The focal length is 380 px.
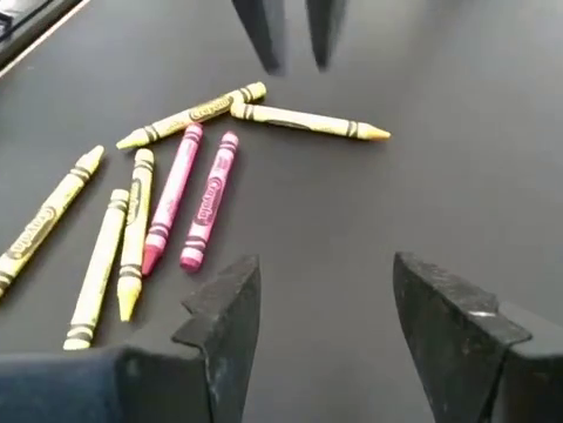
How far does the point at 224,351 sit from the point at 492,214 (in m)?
0.16

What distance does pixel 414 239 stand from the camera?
17.8 cm

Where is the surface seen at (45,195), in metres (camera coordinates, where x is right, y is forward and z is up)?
(-0.122, 0.199, 0.008)

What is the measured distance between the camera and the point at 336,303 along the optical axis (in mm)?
161

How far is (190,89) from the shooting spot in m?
0.25

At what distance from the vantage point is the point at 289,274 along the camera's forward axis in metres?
0.17

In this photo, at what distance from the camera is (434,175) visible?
0.20m

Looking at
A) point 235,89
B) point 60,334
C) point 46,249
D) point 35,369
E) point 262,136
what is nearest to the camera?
point 35,369

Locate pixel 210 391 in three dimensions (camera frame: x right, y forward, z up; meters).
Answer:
(-0.012, 0.065, -0.031)

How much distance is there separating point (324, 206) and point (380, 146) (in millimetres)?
54

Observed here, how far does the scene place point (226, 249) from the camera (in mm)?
177

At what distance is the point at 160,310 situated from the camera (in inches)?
6.34

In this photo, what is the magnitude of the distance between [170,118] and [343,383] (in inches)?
6.49

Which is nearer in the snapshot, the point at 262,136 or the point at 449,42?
the point at 262,136

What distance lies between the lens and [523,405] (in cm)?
5.3

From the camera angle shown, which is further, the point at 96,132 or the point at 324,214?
the point at 96,132

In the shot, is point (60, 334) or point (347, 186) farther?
point (347, 186)

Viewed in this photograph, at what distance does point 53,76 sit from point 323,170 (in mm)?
197

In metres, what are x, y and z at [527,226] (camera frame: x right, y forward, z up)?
(0.119, 0.181, -0.007)

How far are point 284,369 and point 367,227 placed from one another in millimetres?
76

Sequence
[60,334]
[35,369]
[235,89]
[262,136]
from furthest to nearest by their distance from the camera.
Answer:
[235,89] > [262,136] > [60,334] > [35,369]

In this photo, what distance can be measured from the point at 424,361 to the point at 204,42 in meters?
0.27

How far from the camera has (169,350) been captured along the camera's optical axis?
0.06 metres
